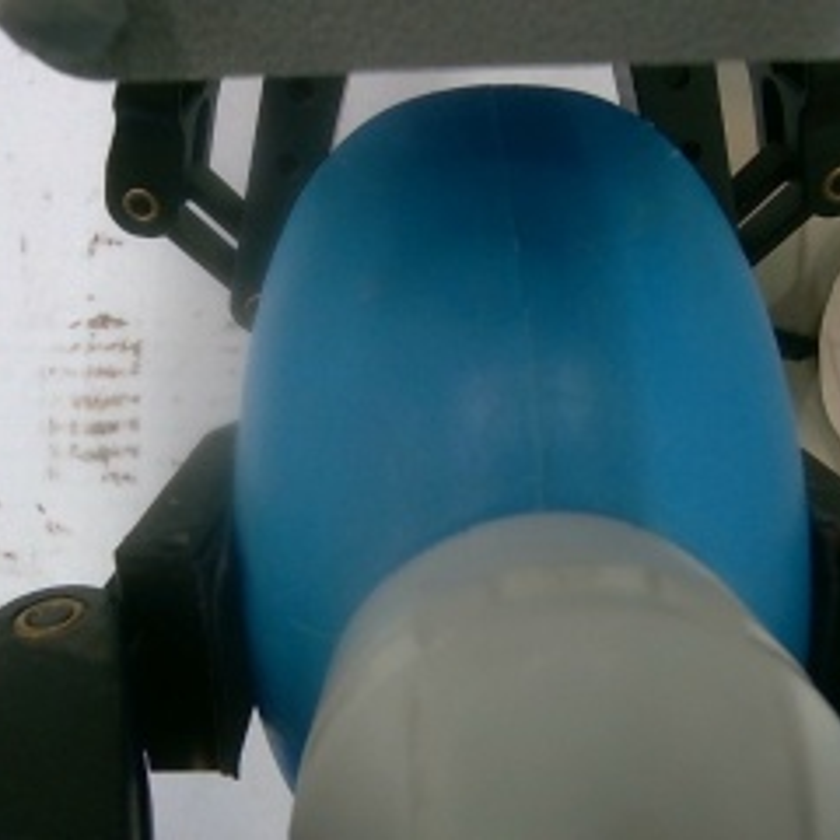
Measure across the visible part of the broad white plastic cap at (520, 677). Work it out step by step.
True span ~ 3.5 cm
Edges: (330, 677), (803, 677)
Apparent span = 803 - 330 = 473 px
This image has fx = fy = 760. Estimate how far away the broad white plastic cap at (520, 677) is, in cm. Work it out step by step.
Distance = focal length * true span / apparent span = 760 * 3.5 / 473 = 5.6 cm
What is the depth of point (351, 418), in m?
0.072
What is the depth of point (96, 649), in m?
0.067
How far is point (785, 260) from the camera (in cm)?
44.5
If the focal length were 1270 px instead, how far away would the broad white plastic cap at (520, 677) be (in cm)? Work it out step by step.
Distance = focal length * true span / apparent span = 1270 * 3.5 / 473 = 9.4 cm
